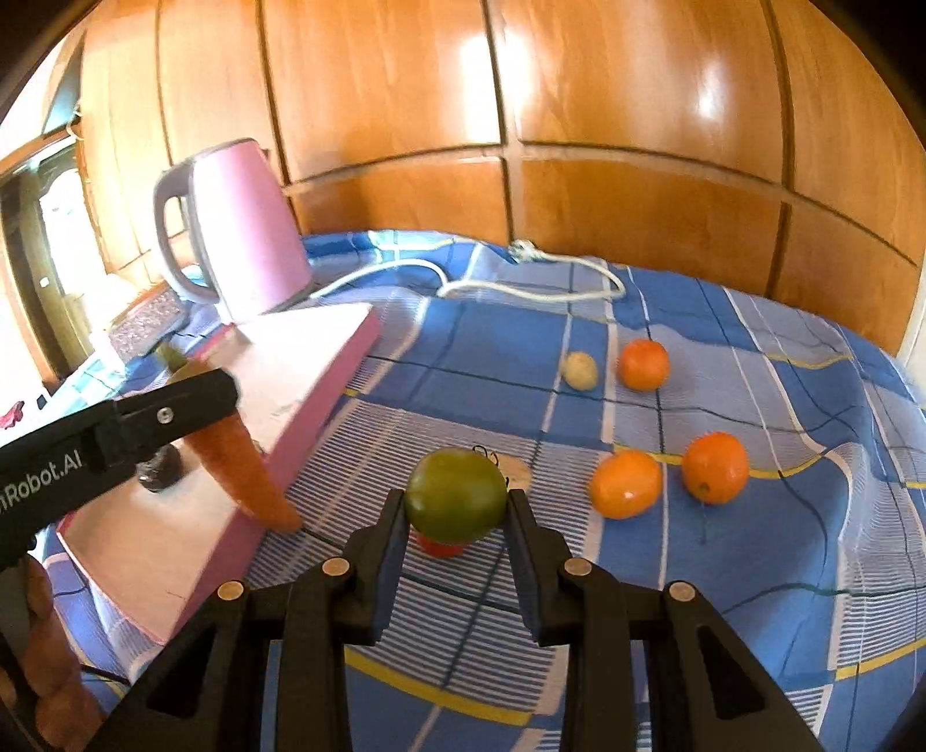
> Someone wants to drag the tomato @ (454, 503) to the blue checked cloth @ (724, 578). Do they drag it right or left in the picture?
right
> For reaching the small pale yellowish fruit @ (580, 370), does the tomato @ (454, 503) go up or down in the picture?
up
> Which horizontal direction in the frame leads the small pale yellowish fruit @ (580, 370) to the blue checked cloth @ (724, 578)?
right
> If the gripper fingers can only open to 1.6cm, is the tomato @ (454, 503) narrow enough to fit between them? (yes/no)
No
